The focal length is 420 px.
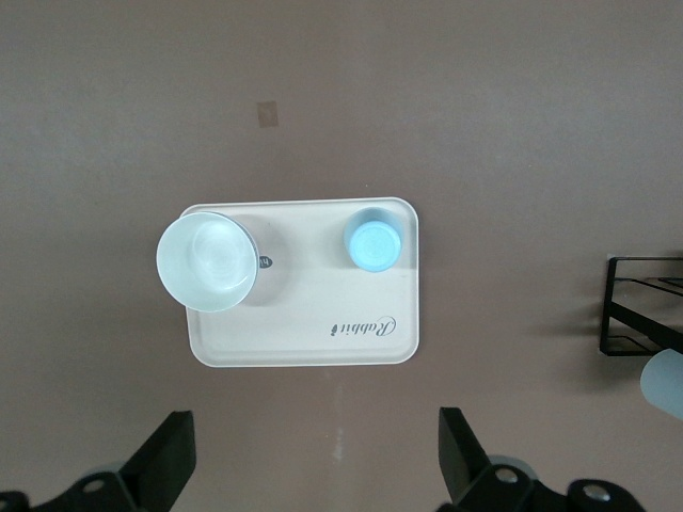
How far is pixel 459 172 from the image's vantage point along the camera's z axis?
0.510m

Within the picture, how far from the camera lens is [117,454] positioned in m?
0.604

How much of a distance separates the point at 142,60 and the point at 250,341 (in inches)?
14.84

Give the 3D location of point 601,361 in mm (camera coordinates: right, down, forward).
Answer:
(345, 135, 552)

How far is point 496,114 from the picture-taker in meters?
0.495

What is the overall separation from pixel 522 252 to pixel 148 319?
503 millimetres

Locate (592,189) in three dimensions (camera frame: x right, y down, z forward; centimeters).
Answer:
(30.7, -8.8, 50.9)

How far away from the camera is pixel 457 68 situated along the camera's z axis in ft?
1.595

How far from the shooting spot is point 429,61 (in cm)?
48.6

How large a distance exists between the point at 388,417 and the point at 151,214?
0.421m

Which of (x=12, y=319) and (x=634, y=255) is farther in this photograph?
(x=12, y=319)

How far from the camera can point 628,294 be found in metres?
0.531

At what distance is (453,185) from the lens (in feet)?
1.683

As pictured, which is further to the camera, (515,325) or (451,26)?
(515,325)

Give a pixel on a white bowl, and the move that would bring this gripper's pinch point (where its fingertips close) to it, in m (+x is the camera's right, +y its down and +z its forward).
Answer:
(208,260), offset (-0.162, -0.062, 0.357)

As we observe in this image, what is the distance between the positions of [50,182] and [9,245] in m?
0.107

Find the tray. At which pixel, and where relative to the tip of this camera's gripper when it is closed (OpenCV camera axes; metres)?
(310, 332), offset (-0.036, 0.034, 0.391)

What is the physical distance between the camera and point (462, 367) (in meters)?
0.560

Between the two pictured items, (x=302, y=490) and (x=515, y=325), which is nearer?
(x=515, y=325)
